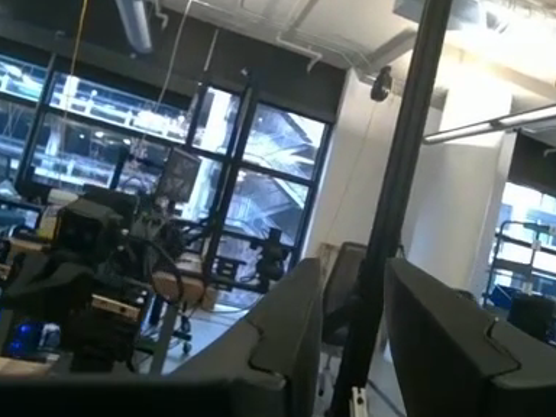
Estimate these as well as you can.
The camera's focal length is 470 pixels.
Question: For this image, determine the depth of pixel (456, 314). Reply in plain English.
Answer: Depth: 0.07 metres.

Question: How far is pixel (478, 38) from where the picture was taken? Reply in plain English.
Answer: I'd say 3.09 metres.

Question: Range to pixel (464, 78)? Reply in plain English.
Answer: 3.82 metres, roughly.

